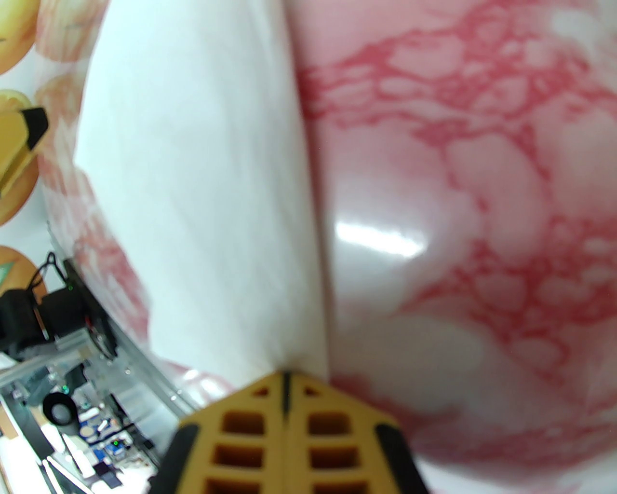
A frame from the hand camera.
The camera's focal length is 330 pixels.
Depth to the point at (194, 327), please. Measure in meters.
0.117 meters

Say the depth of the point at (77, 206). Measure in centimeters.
23.6 centimeters

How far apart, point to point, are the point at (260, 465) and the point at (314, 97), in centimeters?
7.9 centimeters

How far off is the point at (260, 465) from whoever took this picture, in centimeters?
5.5 centimeters

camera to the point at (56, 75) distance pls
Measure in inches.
8.5 inches

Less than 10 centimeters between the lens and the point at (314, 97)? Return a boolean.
True

